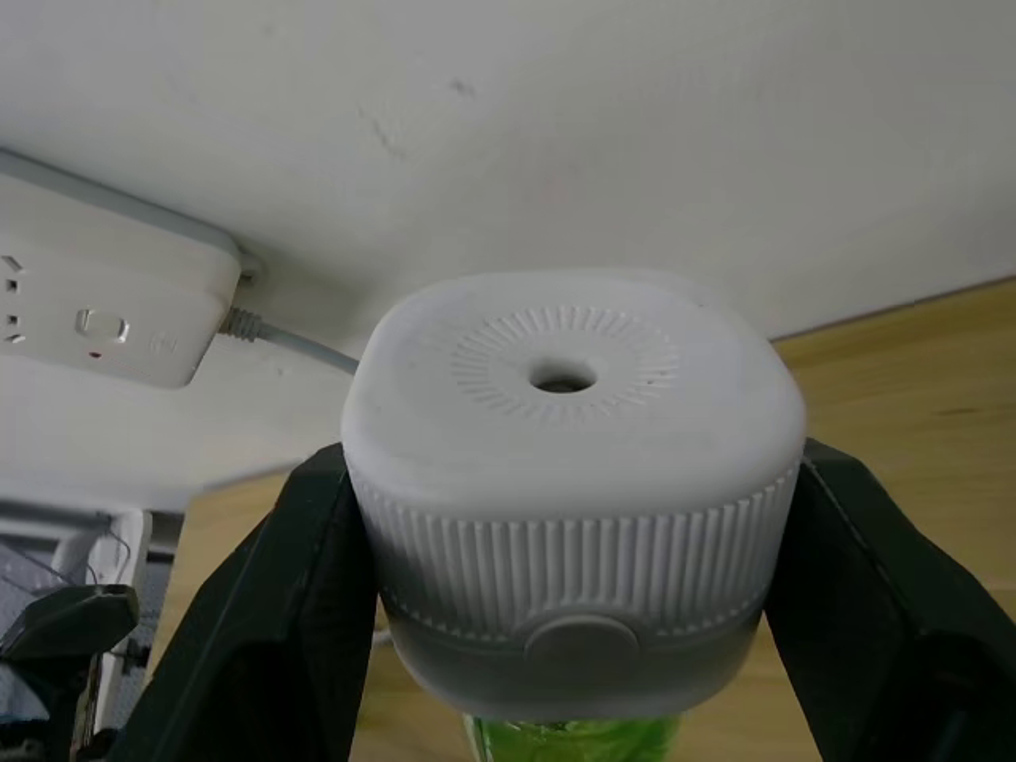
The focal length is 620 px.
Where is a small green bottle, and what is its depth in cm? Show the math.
Location: (597, 738)
Opposite edges: (470, 738), (670, 740)
Size in the image = √((670 - 470)² + (740 - 738)²) = 200 px
Real size ≈ 2.9 cm
Depth = focal length · real size / size in the image = 620 · 2.9 / 200 = 9.0 cm
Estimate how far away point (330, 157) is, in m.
0.186
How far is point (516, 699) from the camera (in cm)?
7.6
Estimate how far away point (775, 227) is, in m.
0.205
